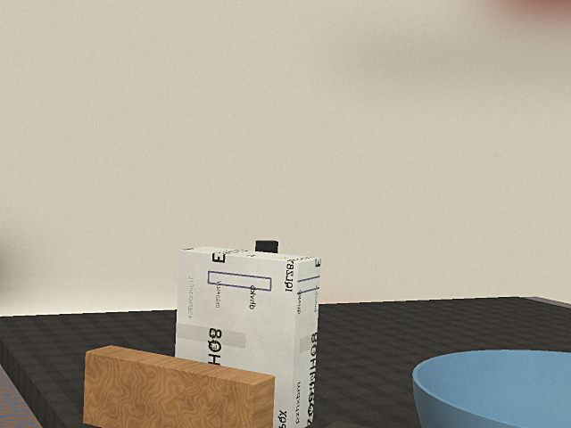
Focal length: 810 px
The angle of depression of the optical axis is 3 degrees.
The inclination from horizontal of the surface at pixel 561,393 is 68 degrees.
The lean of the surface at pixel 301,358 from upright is 0 degrees.
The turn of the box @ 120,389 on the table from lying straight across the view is 29 degrees.
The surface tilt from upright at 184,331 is 0 degrees.
